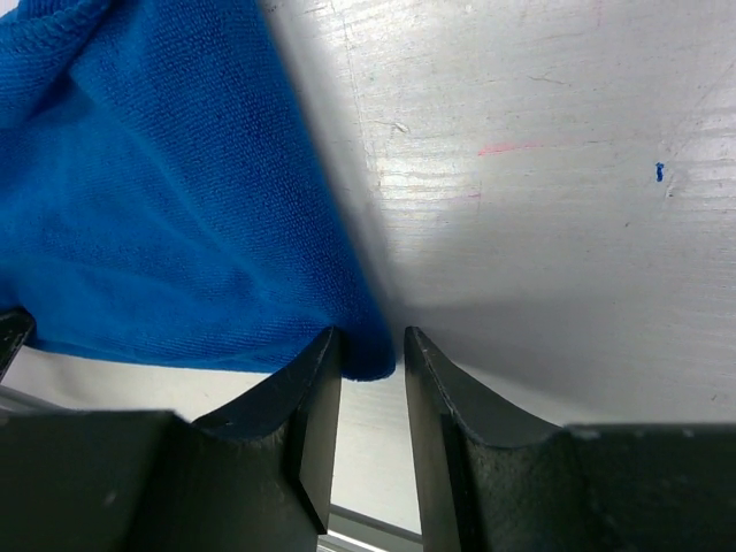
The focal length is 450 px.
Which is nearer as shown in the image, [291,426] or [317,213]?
[291,426]

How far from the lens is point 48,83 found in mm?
138

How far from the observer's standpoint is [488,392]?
9.2 centimetres

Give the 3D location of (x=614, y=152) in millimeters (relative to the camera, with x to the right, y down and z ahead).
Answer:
(52, -28, 98)

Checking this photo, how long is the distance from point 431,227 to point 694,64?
67 mm

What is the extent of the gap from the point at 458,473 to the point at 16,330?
0.304m

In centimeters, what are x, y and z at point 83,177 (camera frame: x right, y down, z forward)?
(-11.0, -3.9, 16.7)

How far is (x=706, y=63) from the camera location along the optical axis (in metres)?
0.084

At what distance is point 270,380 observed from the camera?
0.319 ft

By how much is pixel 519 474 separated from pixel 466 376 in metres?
0.057

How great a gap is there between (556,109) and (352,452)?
15.7 centimetres

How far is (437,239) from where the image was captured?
0.420ft

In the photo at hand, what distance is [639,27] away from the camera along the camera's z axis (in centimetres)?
8.6

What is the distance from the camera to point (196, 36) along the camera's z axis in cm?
11.1

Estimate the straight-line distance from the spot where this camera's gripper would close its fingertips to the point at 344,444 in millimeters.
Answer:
72

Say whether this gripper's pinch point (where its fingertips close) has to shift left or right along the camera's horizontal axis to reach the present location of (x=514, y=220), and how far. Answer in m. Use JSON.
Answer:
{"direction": "right", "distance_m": 0.036}

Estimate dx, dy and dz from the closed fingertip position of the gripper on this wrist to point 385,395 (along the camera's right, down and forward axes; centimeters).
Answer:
(0.5, 2.4, 1.9)

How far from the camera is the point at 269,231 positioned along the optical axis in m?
0.132

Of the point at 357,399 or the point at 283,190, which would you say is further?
the point at 357,399

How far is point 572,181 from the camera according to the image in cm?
10.4

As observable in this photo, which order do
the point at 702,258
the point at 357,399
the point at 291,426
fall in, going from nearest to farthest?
the point at 291,426 → the point at 702,258 → the point at 357,399

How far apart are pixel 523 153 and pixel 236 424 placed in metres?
0.085

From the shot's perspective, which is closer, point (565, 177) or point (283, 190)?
point (565, 177)

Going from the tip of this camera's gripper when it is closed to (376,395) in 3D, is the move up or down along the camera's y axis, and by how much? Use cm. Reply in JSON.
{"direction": "down", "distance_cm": 2.4}

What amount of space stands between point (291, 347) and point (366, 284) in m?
0.040

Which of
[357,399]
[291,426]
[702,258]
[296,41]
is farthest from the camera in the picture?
[357,399]

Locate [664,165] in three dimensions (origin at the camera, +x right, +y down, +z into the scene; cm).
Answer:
(6.1, -2.5, 9.4)
